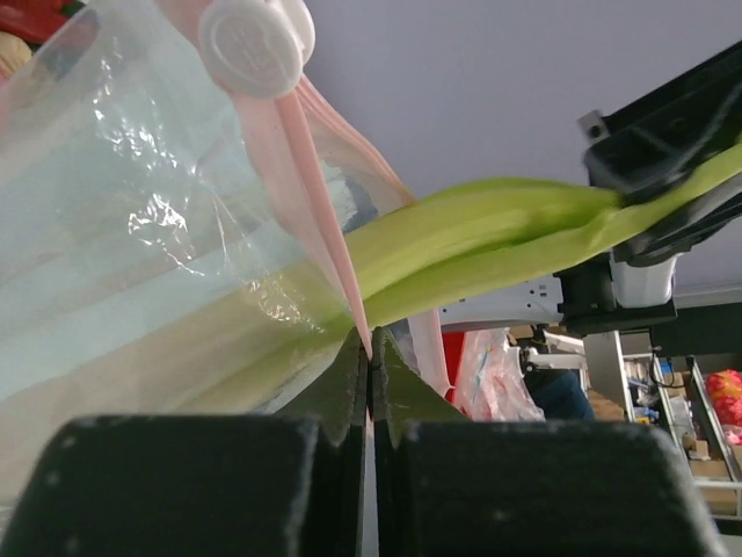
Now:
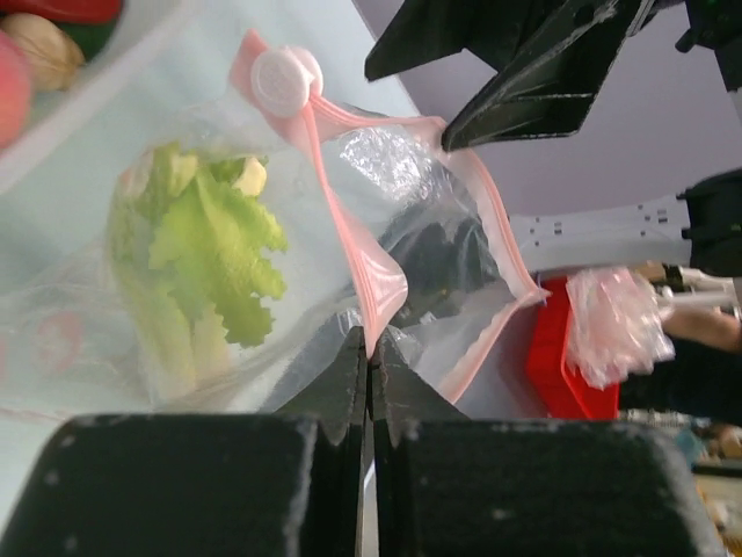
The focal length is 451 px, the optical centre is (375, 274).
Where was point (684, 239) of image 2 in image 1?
[559, 312]
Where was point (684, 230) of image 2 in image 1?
[559, 305]
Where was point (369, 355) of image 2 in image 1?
on the gripper
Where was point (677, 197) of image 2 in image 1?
[553, 275]
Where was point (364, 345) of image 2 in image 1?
on the gripper
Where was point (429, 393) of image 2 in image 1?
on the gripper
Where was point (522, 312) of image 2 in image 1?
hidden
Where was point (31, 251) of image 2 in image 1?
out of view
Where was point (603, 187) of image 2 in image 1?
hidden
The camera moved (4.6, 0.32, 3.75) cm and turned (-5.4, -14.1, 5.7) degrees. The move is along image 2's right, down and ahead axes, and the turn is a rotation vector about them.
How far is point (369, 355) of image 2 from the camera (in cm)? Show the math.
Match in image 1: it moves with the camera, so can't triangulate
Depth ≈ 11.6 cm
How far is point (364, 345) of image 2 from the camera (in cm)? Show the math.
Match in image 1: it moves with the camera, so can't triangulate
Depth ≈ 12.4 cm
